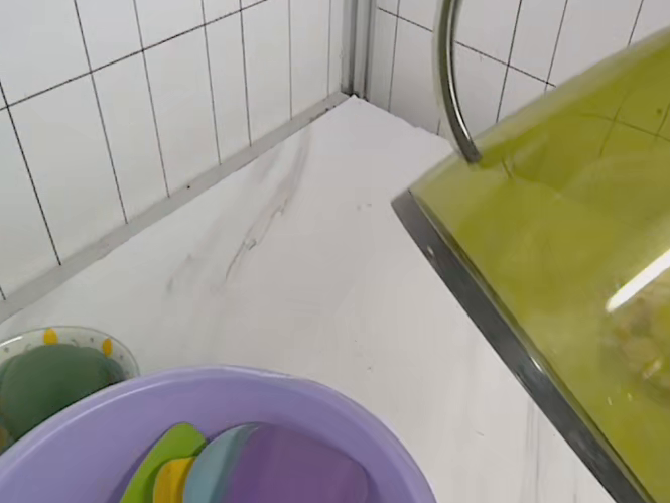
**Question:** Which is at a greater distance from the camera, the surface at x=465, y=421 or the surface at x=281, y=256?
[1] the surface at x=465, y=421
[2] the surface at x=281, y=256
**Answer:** 2

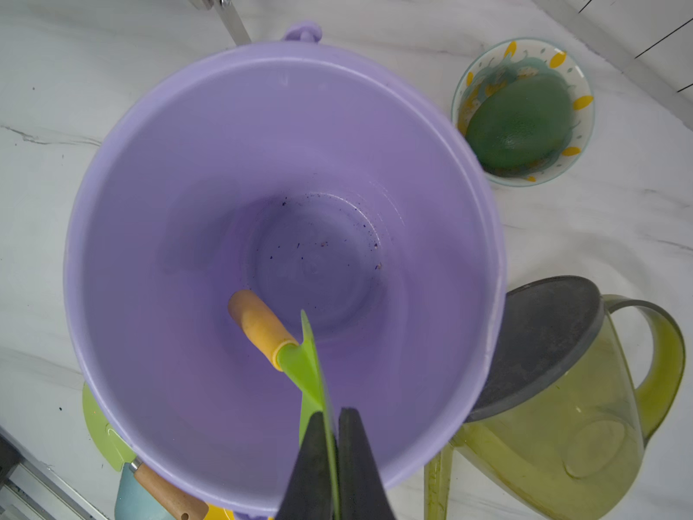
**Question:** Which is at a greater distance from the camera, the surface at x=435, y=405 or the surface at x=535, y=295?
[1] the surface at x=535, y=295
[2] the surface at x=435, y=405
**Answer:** 1

